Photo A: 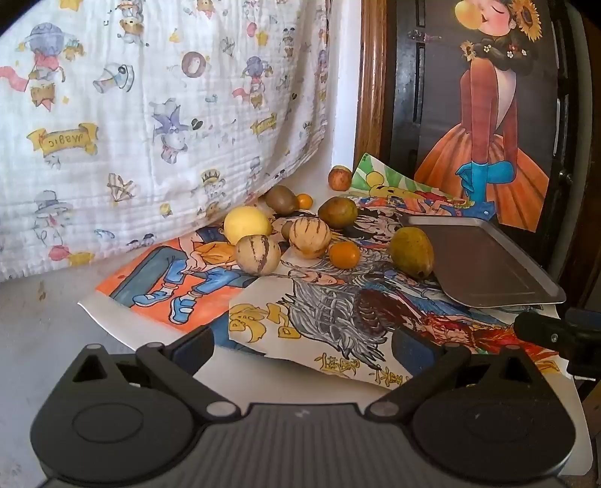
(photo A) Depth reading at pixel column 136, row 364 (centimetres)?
7.7 cm
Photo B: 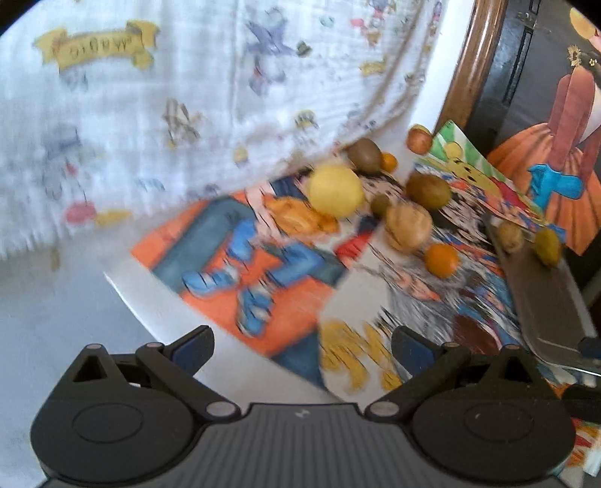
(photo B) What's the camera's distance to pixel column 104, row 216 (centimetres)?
15.2 cm
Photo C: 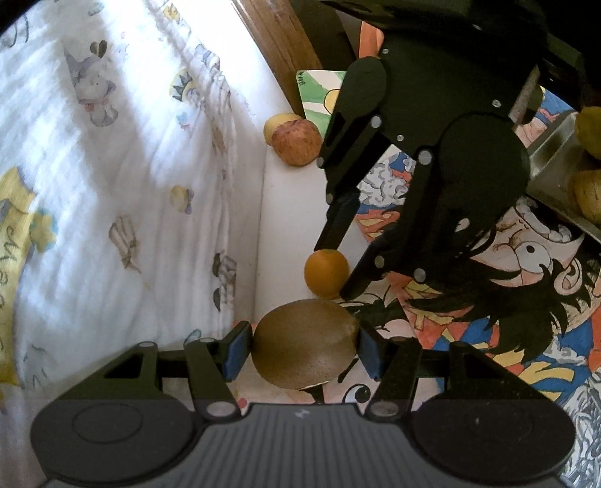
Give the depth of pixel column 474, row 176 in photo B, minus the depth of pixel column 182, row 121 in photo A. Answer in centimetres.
29.5 cm
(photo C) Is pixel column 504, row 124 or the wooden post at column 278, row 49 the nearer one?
pixel column 504, row 124
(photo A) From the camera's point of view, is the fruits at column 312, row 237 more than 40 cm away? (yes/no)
no
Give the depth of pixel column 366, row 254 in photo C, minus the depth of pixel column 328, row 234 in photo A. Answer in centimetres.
-16.3 cm
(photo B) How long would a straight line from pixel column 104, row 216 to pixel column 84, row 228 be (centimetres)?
1.7 cm
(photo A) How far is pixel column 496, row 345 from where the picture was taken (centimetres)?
20.6 cm
